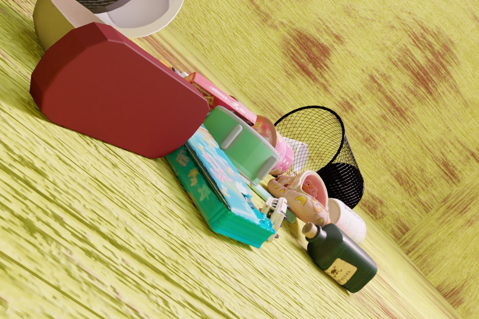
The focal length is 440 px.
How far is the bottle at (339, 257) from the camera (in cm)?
66.1
